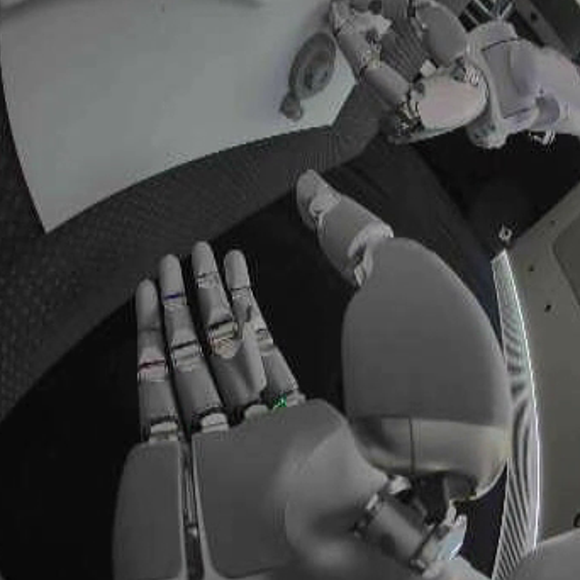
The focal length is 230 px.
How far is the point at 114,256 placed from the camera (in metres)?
0.18

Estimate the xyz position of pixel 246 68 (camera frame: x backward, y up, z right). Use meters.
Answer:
(-0.141, 0.136, -0.036)

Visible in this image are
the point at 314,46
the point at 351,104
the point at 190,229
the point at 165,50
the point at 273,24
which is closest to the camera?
the point at 165,50

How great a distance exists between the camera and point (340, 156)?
548 millimetres

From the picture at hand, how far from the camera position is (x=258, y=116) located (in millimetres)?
195

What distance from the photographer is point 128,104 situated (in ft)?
0.31

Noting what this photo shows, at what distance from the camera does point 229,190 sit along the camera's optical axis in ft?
0.88

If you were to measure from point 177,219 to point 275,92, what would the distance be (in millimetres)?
146

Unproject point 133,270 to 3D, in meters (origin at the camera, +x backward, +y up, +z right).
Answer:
(-0.213, 0.014, -0.169)

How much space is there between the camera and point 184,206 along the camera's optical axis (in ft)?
0.71

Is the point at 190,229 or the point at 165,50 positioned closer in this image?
the point at 165,50

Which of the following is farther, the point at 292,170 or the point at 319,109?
the point at 292,170

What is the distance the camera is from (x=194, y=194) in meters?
0.22

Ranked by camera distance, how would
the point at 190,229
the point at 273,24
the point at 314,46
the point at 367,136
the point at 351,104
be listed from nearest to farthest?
the point at 273,24, the point at 314,46, the point at 190,229, the point at 351,104, the point at 367,136

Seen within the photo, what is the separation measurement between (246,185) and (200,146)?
124mm

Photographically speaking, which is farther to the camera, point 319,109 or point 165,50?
point 319,109

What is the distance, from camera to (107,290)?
196mm

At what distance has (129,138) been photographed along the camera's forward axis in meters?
0.11

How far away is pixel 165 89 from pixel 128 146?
38mm

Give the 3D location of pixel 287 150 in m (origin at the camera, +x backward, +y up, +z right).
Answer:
(-0.310, 0.165, -0.005)

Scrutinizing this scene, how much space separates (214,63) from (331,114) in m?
0.25

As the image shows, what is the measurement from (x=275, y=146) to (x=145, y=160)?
0.606ft

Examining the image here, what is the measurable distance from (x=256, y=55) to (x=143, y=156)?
0.342 ft
